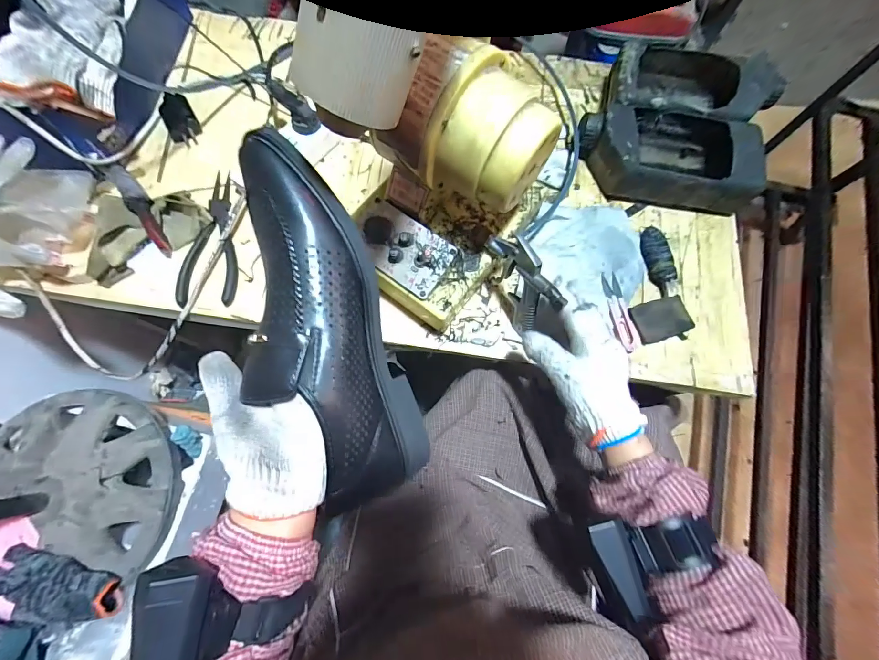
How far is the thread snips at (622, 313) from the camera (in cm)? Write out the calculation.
Opposite edges: (603, 274), (632, 352)
Physical size ~ 10.4 cm
Size in the image = sqrt((632 - 603)**2 + (352 - 274)**2) = 83 px
Focal length ~ 370 px
Depth = focal length * physical size / size in the image = 370 * 10.4 / 83 = 46.4 cm
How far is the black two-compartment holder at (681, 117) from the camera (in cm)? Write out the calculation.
Opposite edges: (579, 127), (760, 128)
Physical size ~ 25.0 cm
Size in the image = sqrt((760 - 579)**2 + (128 - 127)**2) = 181 px
Depth = focal length * physical size / size in the image = 370 * 25.0 / 181 = 51.1 cm
